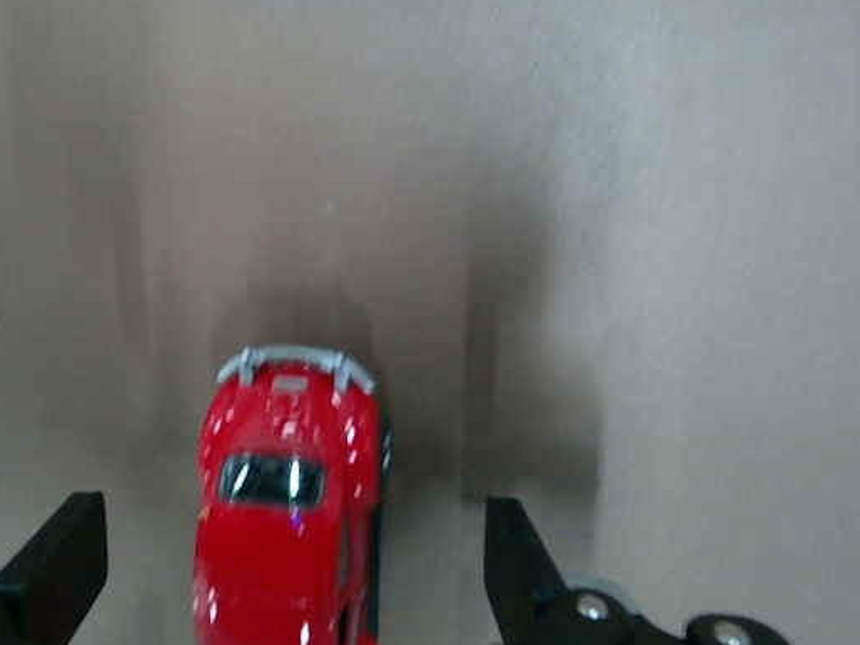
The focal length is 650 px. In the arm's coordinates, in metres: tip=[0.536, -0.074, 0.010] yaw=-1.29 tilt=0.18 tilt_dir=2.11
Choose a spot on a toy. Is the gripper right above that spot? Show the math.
Toy: pixel (294, 441)
Going straight down, the gripper lands at: (302, 513)
Gap right in the image ≈ 0.004 m
Gap up in the image ≈ 0.030 m
Image right, in the arm's axes = (cos(yaw), sin(yaw)) = (cos(-1.29), sin(-1.29)) = (0.277, -0.961)
Image up, in the arm's axes = (-sin(yaw), cos(yaw)) = (0.961, 0.277)
Move = gap right × image right + gap up × image up = 0.004 × (0.277, -0.961) + 0.030 × (0.961, 0.277) = (0.030, 0.004) m
New position = tip + move = (0.536, -0.074) + (0.030, 0.004) = (0.566, -0.070) m
Length of the move = √(0.030² + 0.004²) = 0.030 m
Lined up (within 0.02 m)? 0.030 ≥ 0.02, so no
